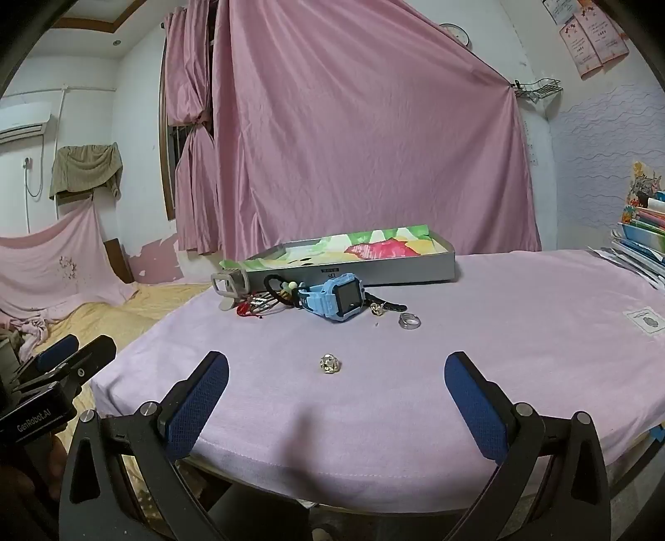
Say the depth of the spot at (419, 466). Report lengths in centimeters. Approximately 10 centimeters.
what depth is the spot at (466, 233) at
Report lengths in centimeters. Approximately 101 centimeters.
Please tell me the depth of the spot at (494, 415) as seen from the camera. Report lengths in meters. Approximately 0.06 meters.
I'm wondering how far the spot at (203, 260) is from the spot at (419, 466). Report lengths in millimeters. Approximately 1848 millimeters.
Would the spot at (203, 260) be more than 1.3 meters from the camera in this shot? Yes.
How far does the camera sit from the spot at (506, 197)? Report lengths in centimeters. Approximately 93 centimeters.
